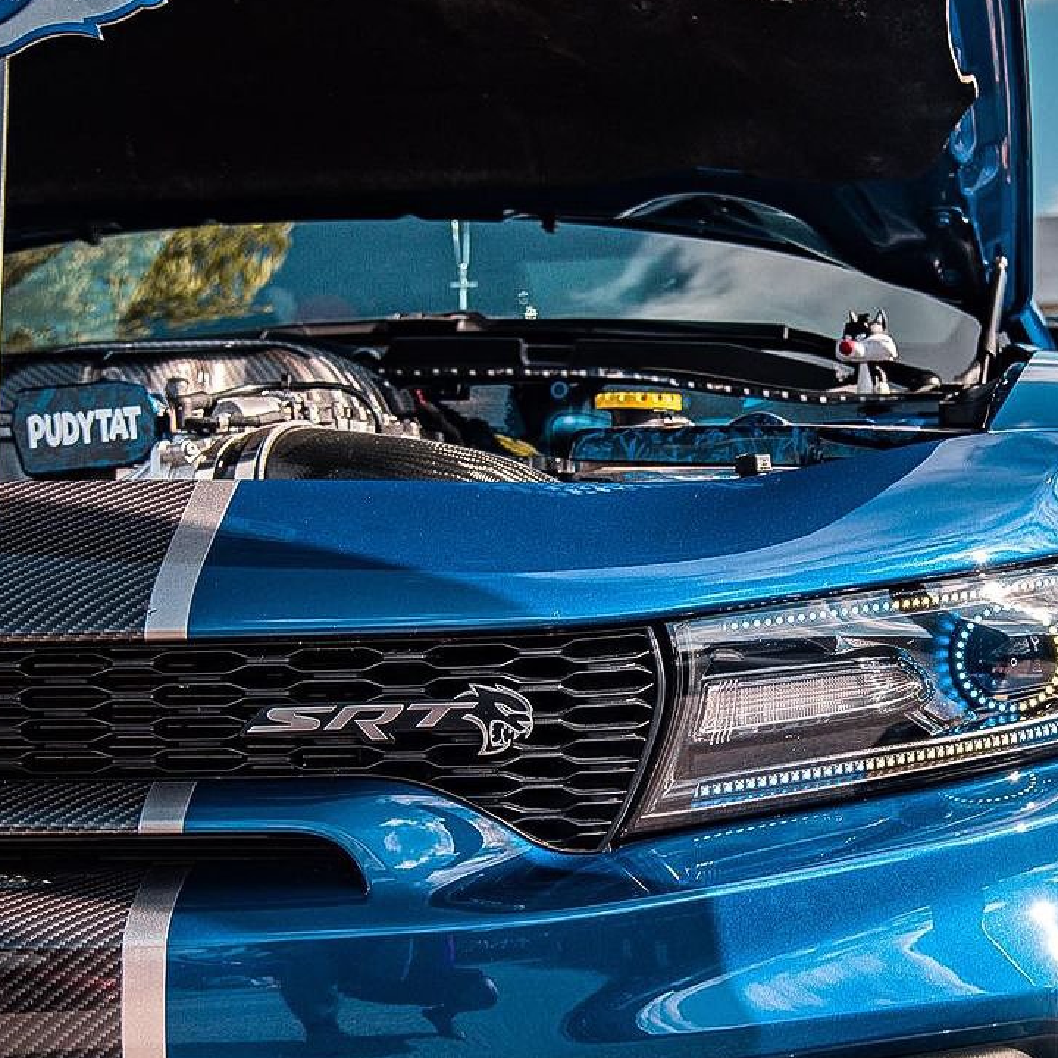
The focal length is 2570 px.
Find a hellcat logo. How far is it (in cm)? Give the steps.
Location: (410, 713)
Edge pixels: (254, 720), (531, 713)
Size in pixels = √((531 − 254)² + (720 − 713)²) = 277 px
True size ≈ 18.9 cm
Depth = focal length × true size / size in pixels = 2570 × 18.9 / 277 = 175.4 cm
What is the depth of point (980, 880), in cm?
172.7
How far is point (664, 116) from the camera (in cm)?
279.1
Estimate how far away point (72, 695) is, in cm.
179.7
